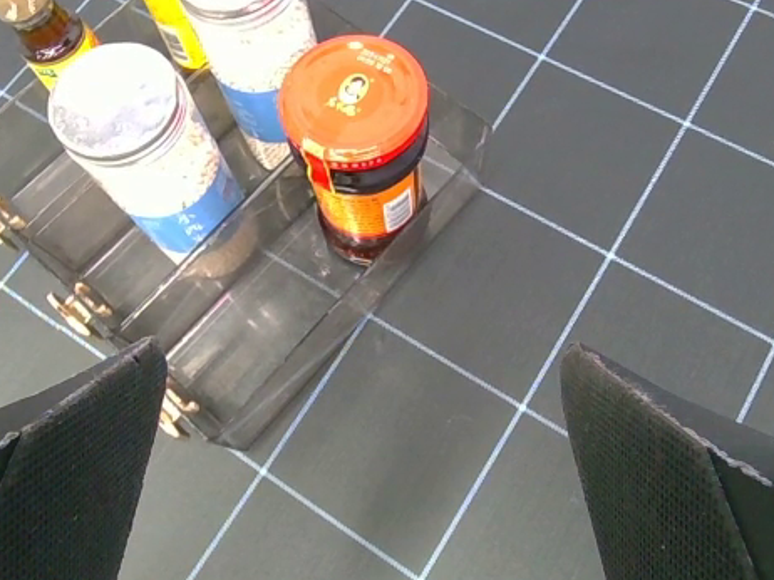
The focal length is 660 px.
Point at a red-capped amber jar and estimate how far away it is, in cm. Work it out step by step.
Location: (354, 103)
Opposite edges: (307, 168), (428, 119)
Apparent size = √((428 − 307)² + (168 − 119)²) = 131 px
Real size ≈ 5.7 cm
Distance = focal length × real size / apparent size = 660 × 5.7 / 131 = 28.7 cm
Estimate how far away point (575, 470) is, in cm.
35.5
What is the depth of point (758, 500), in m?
0.074
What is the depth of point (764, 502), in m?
0.073
